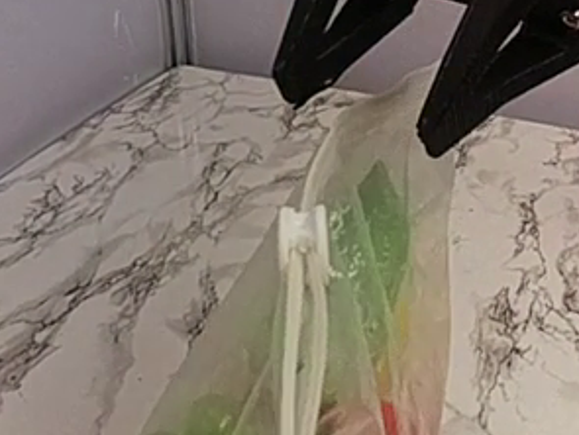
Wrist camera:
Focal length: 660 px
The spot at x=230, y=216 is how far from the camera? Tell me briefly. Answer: Looks like 56.9 centimetres.
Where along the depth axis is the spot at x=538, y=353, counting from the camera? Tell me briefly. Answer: Looks like 41.8 centimetres.
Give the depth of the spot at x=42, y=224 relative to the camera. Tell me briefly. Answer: 56.4 centimetres, roughly.
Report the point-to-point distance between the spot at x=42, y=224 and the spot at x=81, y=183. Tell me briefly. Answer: roughly 7.4 centimetres
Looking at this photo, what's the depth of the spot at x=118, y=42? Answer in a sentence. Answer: The spot at x=118, y=42 sits about 79.2 centimetres away.
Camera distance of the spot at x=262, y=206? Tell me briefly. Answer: Close to 58.2 centimetres.
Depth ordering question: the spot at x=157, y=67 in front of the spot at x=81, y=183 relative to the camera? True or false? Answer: false
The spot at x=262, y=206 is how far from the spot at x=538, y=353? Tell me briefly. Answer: Looks like 27.1 centimetres.
